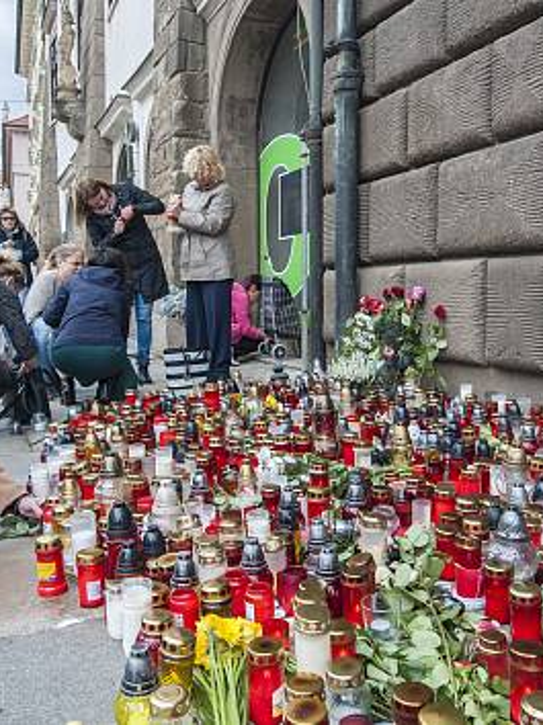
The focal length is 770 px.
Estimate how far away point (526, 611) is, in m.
1.72
